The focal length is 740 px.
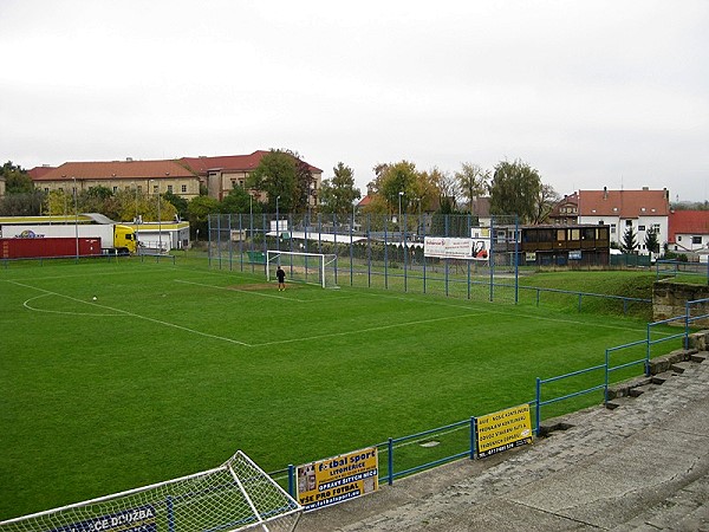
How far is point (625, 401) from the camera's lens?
64.2 ft

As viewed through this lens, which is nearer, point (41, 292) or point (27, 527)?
point (27, 527)

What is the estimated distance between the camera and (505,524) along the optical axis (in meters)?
12.0

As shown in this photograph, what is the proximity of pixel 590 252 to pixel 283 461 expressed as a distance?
60.3 metres

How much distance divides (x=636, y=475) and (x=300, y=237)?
39238 millimetres

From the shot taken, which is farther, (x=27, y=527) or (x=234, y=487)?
(x=234, y=487)

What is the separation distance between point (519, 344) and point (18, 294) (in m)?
30.3

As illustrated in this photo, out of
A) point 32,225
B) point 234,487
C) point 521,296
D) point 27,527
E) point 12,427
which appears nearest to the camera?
point 27,527

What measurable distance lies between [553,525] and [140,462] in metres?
8.49

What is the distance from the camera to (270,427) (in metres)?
17.9

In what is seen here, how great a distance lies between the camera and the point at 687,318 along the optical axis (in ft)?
79.7

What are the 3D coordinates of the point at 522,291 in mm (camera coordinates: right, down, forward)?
(9645, 1455, 42469)

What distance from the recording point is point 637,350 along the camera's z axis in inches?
1034

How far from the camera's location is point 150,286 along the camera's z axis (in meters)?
47.9

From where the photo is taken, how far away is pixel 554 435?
16984 millimetres

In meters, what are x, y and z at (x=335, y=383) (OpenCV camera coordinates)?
(-0.58, 3.50, 22.06)

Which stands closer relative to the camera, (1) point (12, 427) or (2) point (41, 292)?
(1) point (12, 427)

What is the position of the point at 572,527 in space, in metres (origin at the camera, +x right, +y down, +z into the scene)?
(3.49, 4.19, 11.88)

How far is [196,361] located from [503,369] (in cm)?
1029

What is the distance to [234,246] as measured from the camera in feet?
205

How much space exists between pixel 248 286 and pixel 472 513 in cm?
3589

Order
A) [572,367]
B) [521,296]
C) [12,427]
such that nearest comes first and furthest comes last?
[12,427] < [572,367] < [521,296]

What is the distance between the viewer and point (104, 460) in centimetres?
1566
